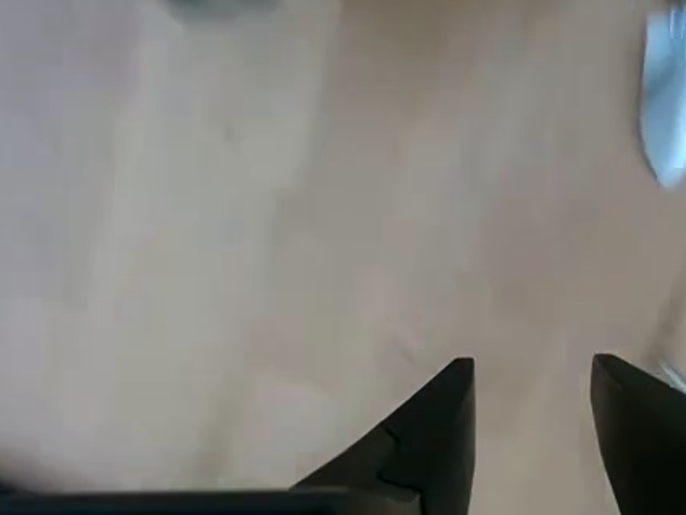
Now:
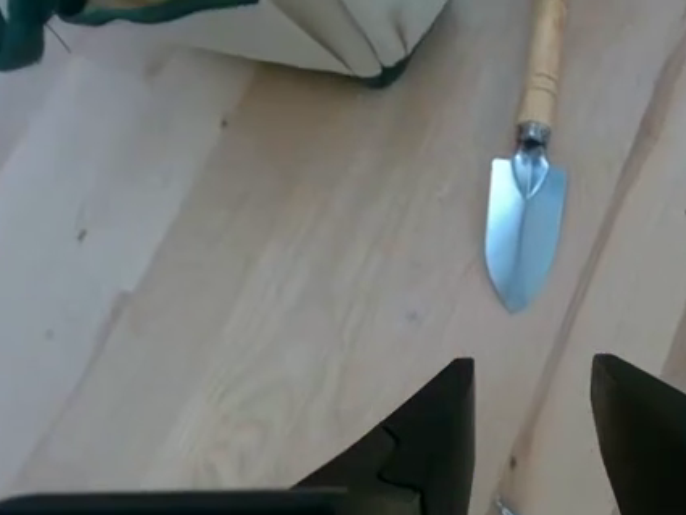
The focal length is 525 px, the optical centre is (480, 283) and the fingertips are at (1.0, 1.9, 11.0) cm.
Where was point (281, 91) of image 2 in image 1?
out of view
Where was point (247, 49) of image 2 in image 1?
out of view
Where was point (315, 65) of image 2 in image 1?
out of view
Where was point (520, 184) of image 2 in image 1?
[676, 43]
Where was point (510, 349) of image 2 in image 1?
[662, 222]
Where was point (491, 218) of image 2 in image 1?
[646, 86]
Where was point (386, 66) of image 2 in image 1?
out of view
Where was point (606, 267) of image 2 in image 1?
out of view
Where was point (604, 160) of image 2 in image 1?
out of view
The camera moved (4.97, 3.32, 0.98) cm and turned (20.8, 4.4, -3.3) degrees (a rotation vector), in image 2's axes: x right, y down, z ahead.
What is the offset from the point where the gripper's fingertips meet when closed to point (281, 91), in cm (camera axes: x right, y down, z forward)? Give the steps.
Match in image 1: out of view, so can't triangulate
Depth by eye ≈ 25.3 cm
Right of the camera ≈ -9.7 cm
Down from the camera ≈ -9.4 cm
From the fingertips = (right, down, depth) − fingertips = (-9.7, -9.4, 25.3) − (1.0, 1.9, 11.0) = (-10.7, -11.3, 14.3) cm
Is that point where the fingertips would close? no
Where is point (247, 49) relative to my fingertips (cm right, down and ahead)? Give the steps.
Match in image 1: out of view, so can't triangulate
Depth by eye ≈ 21.9 cm
Right of the camera ≈ -9.8 cm
Down from the camera ≈ -9.9 cm
From the fingertips = (right, down, depth) − fingertips = (-9.8, -9.9, 21.9) − (1.0, 1.9, 11.0) = (-10.8, -11.8, 10.9) cm
Is that point where the fingertips would close? no
